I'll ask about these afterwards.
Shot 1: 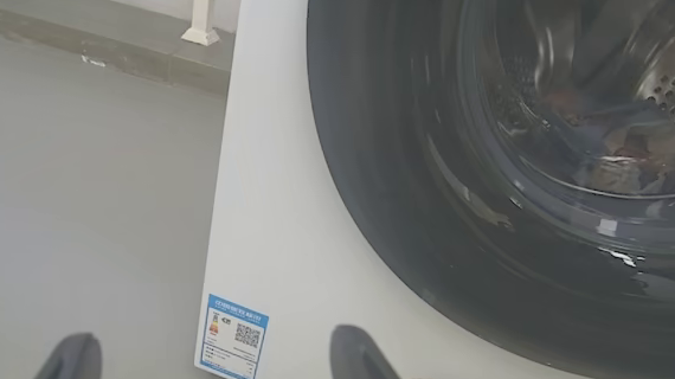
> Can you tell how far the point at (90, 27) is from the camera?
46.5 in.
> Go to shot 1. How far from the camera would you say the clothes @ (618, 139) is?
16.8 in.
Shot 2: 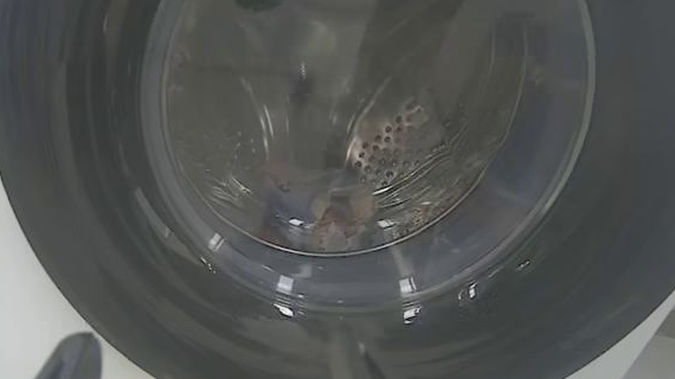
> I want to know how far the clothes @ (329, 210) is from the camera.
17.0 in.
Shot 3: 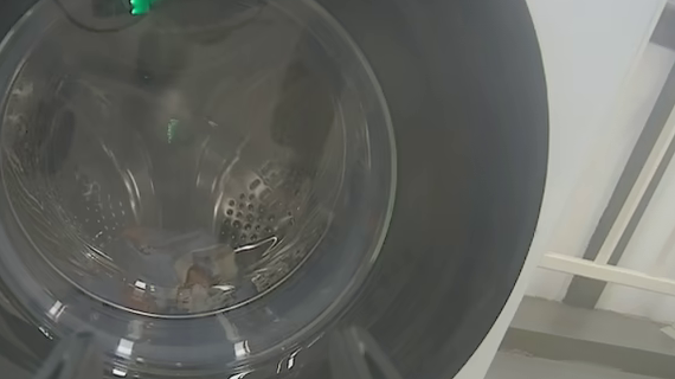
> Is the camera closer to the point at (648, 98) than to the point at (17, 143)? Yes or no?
No.
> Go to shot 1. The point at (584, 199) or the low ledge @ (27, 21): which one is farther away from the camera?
The low ledge @ (27, 21).
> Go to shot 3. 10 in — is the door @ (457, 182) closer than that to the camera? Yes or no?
No.
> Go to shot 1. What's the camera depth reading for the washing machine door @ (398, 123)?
16.1 in.
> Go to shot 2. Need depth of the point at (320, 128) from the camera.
16.1 in.
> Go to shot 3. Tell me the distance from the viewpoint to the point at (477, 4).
13.8 in.
